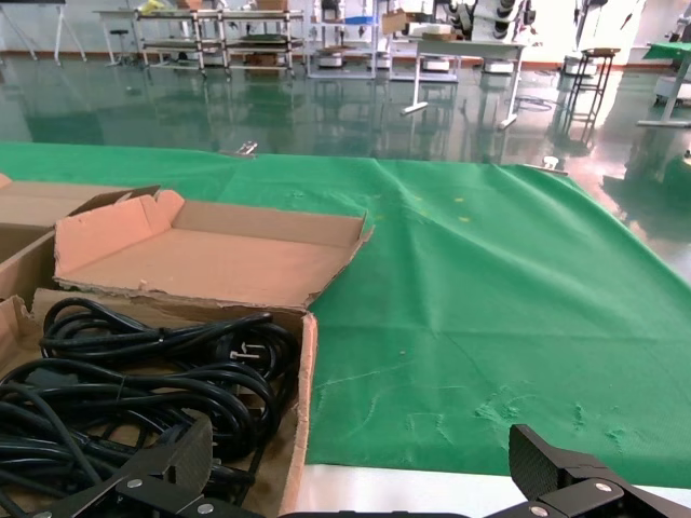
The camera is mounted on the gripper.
**Question:** Camera distance of pixel 669,198? I need it in centimeters. No need to be exact. Use a full sentence.
**Answer:** From the lens, pixel 669,198 is about 215 centimetres away.

**Question:** From where the camera is, is pixel 168,55 the more distant one compared to pixel 305,92? (Y/N)
**Answer:** Y.

**Question:** Let me know the depth of pixel 465,457. I need it in centimeters. No need to be exact. Use a full sentence.
**Answer:** From the viewpoint of this photo, pixel 465,457 is 26 centimetres away.

**Question:** Let me know the depth of pixel 154,330. I need it in centimeters. No need to be exact. Use a full sentence.
**Answer:** In this image, the depth of pixel 154,330 is roughly 31 centimetres.

**Question:** What depth would a depth sensor at the camera report for pixel 633,363? I need it in centimeters. No need to be exact. Use a full sentence.
**Answer:** From where the picture was taken, pixel 633,363 is about 32 centimetres away.

**Question:** What is the distance between the camera and pixel 383,332? I need it in centimeters. No need to be exact. Use a full sentence.
**Answer:** By my estimate, pixel 383,332 is 35 centimetres from the camera.

**Question:** Checking: how far is pixel 383,332 from pixel 168,55? I need it in centimeters. No need to be exact. Use a full sentence.
**Answer:** The actual distance between pixel 383,332 and pixel 168,55 is close to 551 centimetres.

